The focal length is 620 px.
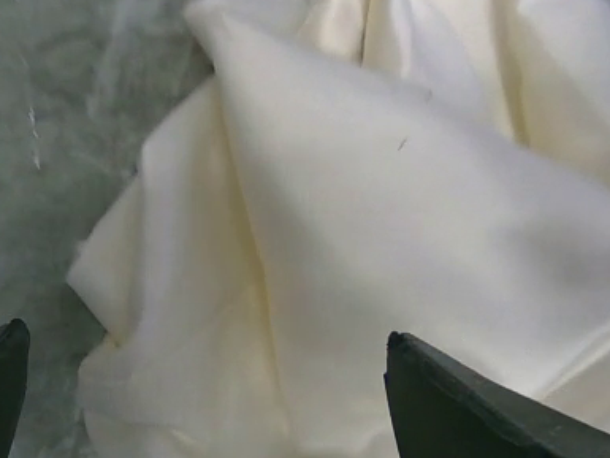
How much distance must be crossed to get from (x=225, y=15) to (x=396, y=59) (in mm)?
72

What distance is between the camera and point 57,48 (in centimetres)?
21.2

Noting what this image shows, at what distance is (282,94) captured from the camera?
0.201 meters

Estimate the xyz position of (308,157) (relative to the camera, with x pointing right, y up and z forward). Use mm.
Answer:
(1, 23, 204)

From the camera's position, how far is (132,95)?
0.230 metres

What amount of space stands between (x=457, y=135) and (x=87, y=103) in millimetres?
132

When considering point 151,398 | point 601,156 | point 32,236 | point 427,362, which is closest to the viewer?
point 427,362

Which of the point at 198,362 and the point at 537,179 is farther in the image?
the point at 537,179

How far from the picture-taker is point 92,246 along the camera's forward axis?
8.33 inches

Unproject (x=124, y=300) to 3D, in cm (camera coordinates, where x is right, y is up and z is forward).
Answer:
(-6.0, -2.4, 20.1)

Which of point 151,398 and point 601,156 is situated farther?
point 601,156

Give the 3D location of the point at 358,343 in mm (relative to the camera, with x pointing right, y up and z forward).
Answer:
(18, -39, 215)

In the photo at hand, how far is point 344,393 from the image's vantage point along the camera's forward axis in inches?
8.85

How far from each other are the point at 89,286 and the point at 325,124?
98 mm

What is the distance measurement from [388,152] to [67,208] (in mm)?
116

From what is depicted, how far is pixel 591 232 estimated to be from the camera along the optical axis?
0.823 feet

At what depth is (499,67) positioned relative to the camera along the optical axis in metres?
0.302

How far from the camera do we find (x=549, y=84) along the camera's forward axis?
0.294 meters

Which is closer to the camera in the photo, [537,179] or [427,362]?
[427,362]

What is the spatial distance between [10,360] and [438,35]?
0.210m

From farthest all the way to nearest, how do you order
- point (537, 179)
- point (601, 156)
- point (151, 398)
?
point (601, 156), point (537, 179), point (151, 398)

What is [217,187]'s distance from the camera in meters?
0.216

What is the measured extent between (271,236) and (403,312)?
51 mm
